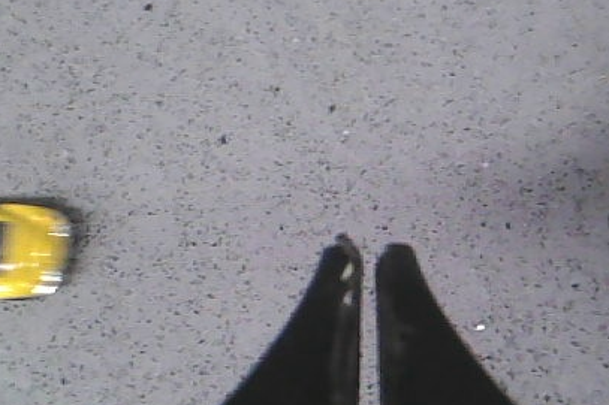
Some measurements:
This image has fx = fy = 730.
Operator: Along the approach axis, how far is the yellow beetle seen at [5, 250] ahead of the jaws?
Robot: Looks like 8.4 in.
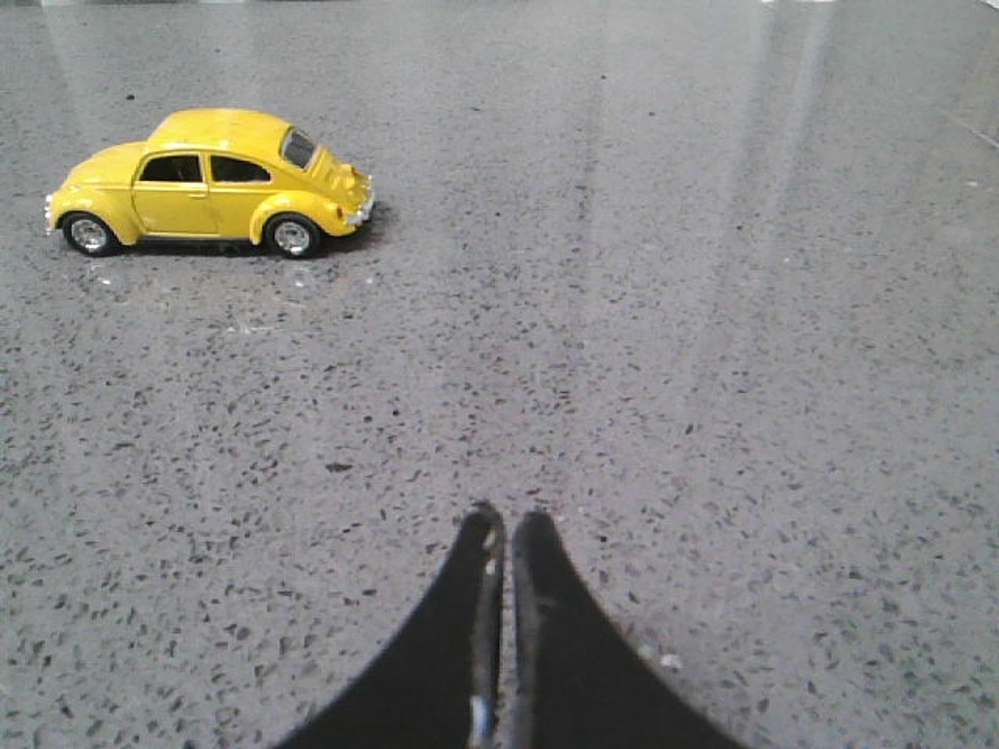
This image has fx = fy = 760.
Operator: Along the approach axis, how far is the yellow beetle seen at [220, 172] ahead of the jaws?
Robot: Looks like 6.5 in.
